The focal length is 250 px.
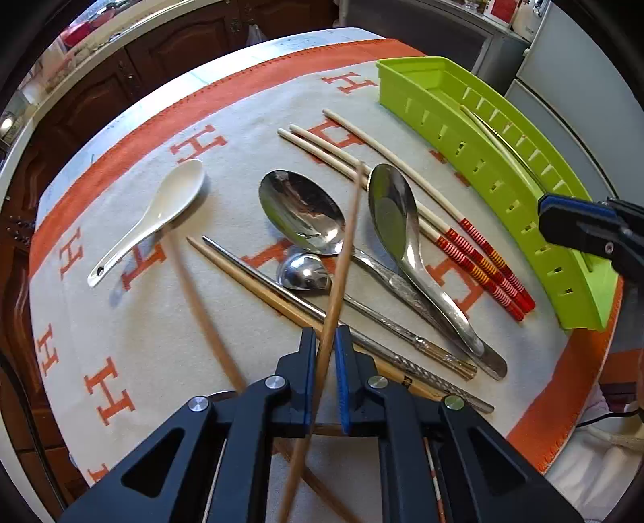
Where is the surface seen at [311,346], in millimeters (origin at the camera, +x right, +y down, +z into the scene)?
(-4, 32, 102)

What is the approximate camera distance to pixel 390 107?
7.60 inches

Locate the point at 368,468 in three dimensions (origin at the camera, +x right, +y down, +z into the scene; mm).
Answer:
(29, 118, 112)

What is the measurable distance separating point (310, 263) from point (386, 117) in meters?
0.164

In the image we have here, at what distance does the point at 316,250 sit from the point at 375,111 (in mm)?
160

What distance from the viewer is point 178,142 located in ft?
0.612

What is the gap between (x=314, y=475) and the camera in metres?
0.111

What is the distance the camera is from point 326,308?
0.142 meters

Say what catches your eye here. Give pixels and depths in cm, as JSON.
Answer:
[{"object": "small spoon", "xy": [302, 272], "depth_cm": 14.3}, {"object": "big spoon", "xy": [302, 213], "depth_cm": 14.0}, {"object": "green tray", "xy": [503, 169], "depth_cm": 12.9}, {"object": "brown chopstick", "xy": [342, 262], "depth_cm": 14.4}]

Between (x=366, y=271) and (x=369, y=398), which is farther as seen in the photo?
(x=366, y=271)

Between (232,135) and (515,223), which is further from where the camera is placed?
(232,135)

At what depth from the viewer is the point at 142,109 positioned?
0.726 ft

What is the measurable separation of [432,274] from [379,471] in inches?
5.14

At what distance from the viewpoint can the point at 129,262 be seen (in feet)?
0.494

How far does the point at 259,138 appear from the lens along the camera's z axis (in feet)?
0.600

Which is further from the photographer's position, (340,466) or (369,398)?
(340,466)

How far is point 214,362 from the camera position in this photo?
13.2 cm

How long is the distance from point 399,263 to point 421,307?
0.030 meters
